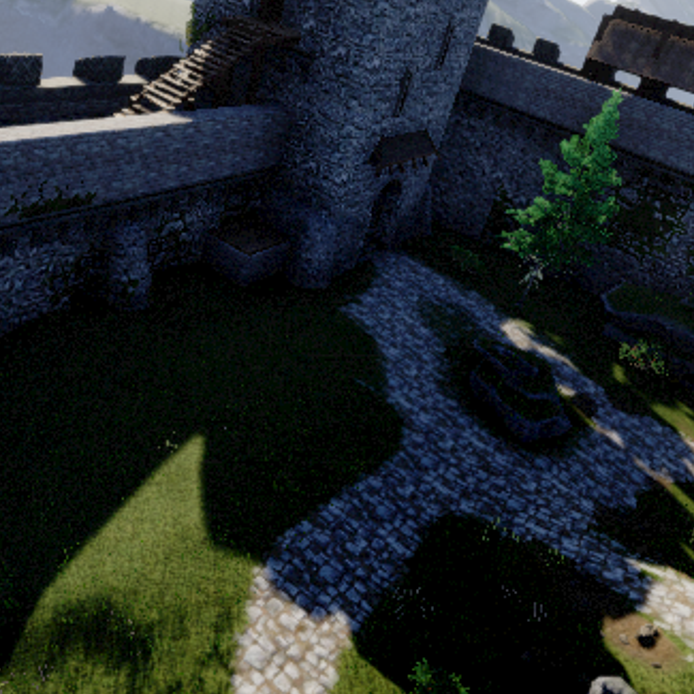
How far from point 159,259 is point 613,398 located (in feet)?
62.7

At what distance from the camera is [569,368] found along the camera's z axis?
2956cm

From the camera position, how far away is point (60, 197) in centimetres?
2037

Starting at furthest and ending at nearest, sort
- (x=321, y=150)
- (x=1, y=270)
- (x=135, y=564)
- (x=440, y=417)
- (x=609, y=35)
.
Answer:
(x=609, y=35)
(x=321, y=150)
(x=440, y=417)
(x=1, y=270)
(x=135, y=564)

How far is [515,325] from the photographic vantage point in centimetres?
3174

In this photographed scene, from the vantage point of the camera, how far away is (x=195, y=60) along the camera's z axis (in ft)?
82.6

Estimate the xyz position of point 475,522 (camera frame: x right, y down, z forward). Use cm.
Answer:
(355, 471, 2015)

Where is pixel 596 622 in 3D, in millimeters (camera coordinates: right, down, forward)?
(5679, 6112, 16901)

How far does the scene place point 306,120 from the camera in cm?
2805

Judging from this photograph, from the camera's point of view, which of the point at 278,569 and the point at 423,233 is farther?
the point at 423,233

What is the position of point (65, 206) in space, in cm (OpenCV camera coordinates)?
(-882, -447, 2069)

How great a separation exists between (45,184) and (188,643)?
13.0m

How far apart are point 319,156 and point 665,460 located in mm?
17731

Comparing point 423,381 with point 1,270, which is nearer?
point 1,270

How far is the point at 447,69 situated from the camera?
31426mm

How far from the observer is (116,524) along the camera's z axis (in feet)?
59.1

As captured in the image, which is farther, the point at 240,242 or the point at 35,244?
the point at 240,242

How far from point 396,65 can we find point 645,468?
18055mm

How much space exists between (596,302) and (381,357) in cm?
1645

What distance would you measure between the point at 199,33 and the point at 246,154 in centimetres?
734

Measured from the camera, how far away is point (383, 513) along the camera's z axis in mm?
19883

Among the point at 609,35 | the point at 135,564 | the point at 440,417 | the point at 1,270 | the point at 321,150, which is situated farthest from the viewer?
the point at 609,35

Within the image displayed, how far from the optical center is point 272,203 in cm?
3005
